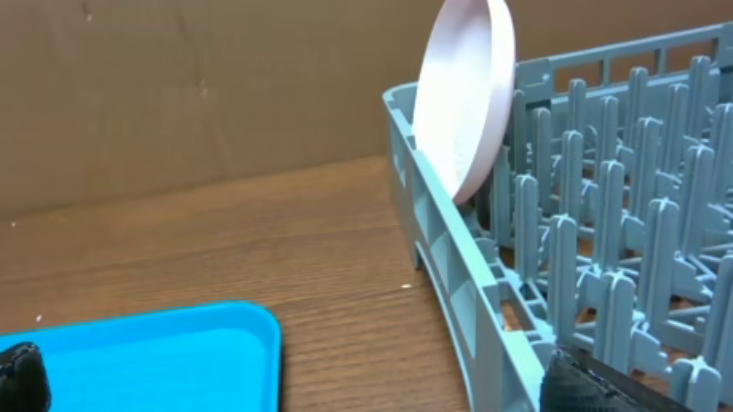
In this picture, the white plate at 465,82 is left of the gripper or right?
I'm going with right.

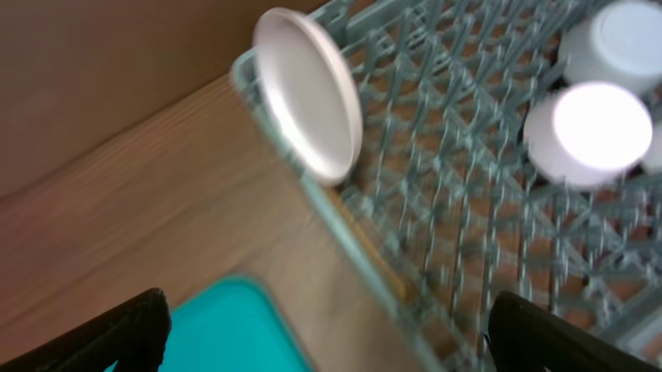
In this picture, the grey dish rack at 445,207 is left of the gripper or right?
I'm going with right.

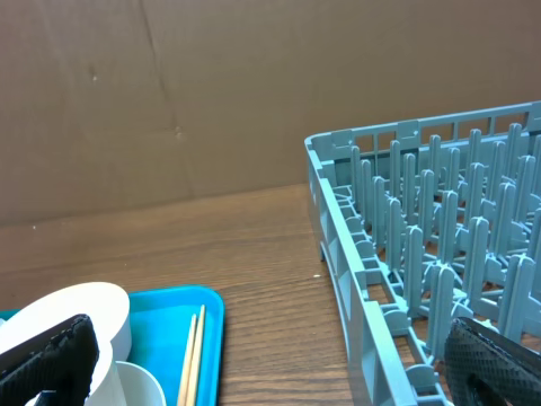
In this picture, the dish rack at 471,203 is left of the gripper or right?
I'm going with right.

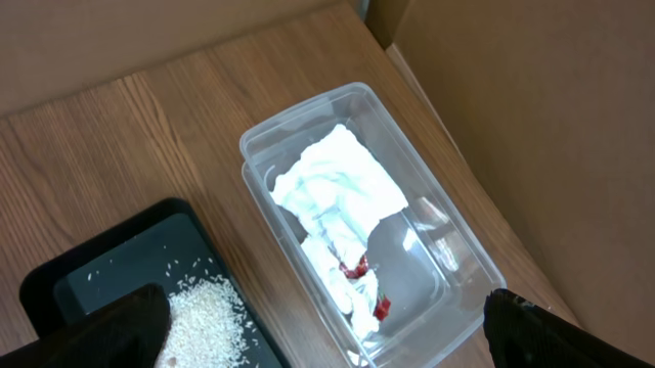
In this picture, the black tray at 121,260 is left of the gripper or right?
I'm going with left.

